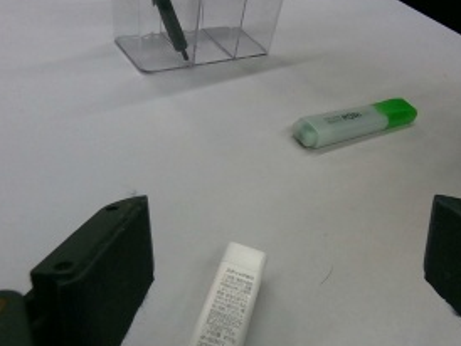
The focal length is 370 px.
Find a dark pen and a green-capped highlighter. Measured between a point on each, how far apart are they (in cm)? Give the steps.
Dark pen: at (165, 7), depth ≈ 24.8 cm
Green-capped highlighter: at (322, 130), depth ≈ 25.3 cm
Difference across the image ≈ 13.6 cm
Depth difference = 25.3 - 24.8 = 0.5 cm
Distance = sqrt(difference across the image^2 + depth difference^2) = sqrt(13.6^2 + 0.5^2) = 13.6 cm
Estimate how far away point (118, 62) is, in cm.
27.9
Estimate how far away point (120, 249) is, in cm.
7.6
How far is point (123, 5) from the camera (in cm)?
26.2
